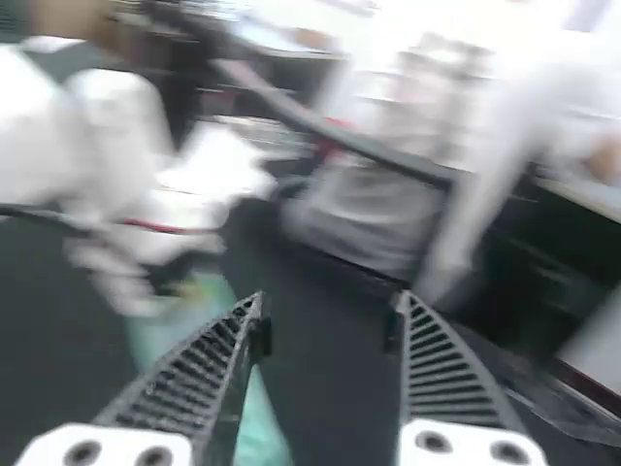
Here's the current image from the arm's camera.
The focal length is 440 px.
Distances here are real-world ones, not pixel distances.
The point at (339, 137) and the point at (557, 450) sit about 433 millimetres from each other.
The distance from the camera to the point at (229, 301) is 494 millimetres.
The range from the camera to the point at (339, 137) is 602 millimetres.
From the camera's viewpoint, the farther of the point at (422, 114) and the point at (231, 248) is the point at (422, 114).
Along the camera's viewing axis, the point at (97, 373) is 387 millimetres out.
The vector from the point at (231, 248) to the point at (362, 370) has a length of 230 millimetres.
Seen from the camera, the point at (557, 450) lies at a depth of 434 millimetres.
